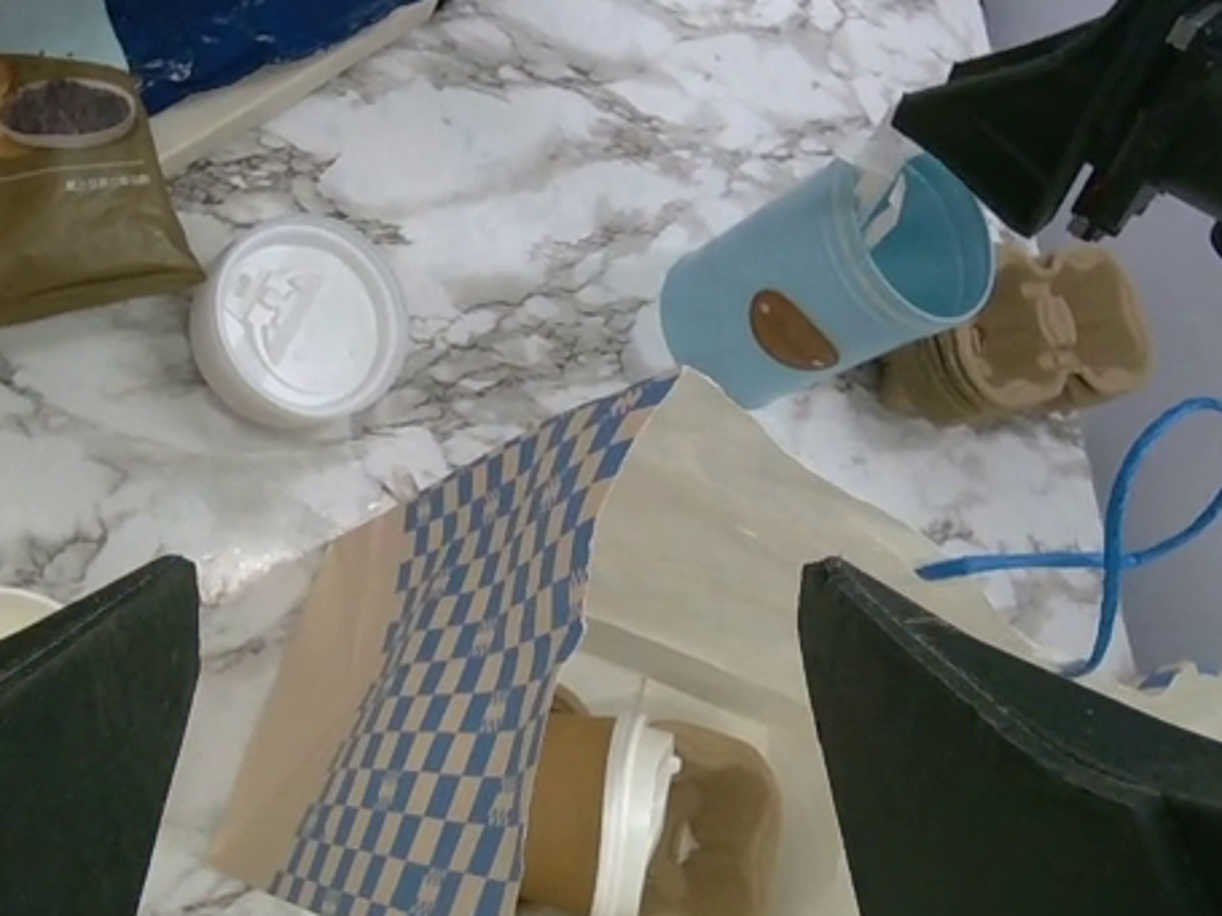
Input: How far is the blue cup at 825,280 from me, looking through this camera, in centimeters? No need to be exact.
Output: 52 centimeters
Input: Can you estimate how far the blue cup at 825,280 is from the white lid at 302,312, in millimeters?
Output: 255 millimeters
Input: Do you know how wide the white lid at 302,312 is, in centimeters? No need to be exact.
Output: 10 centimeters
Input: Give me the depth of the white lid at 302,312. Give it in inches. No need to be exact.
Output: 19 inches
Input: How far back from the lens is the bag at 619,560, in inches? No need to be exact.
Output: 17 inches
